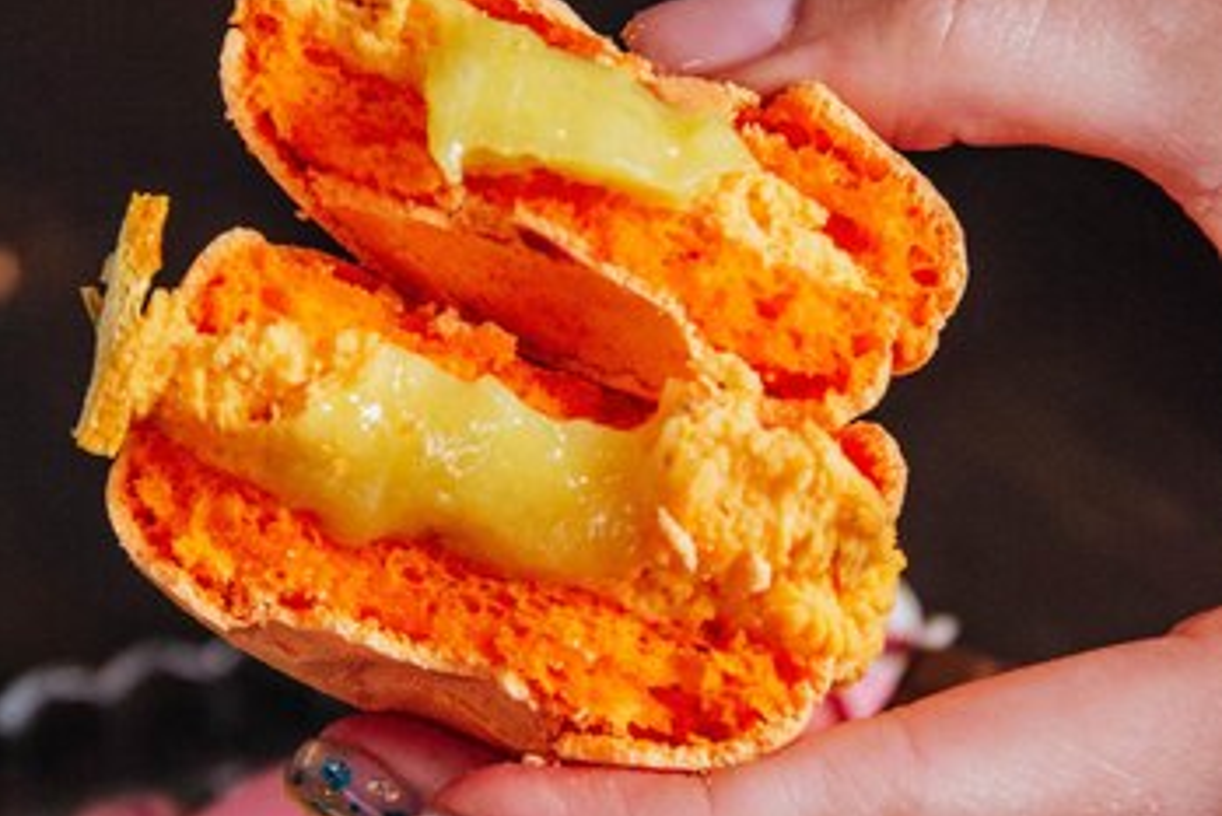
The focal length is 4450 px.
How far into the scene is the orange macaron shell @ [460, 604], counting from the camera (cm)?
roughly 31.1 centimetres

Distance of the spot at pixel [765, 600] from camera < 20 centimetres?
no

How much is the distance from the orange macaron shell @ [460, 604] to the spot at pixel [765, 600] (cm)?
roughly 2.1 centimetres

